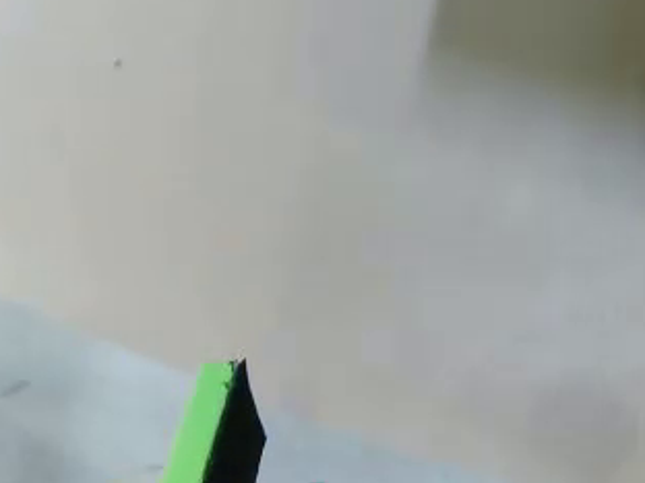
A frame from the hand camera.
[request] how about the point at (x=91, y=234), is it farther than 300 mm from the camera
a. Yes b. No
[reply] b
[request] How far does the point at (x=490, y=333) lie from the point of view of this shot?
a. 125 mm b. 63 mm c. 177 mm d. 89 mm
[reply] c
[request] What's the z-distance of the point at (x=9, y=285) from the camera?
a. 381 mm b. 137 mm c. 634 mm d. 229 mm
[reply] d
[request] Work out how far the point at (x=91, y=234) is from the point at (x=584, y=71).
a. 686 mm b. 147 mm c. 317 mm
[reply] b
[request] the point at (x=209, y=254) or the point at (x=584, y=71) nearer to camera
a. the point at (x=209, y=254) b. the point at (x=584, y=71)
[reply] b
